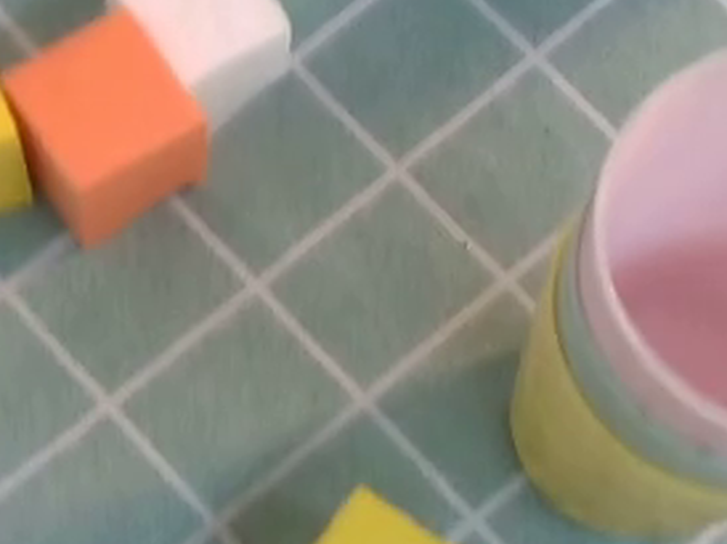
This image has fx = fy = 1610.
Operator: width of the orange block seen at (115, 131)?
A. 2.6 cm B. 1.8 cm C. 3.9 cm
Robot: C
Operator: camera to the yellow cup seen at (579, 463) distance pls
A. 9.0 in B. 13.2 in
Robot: B
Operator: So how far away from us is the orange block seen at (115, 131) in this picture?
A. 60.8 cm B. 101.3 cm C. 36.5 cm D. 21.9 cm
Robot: C
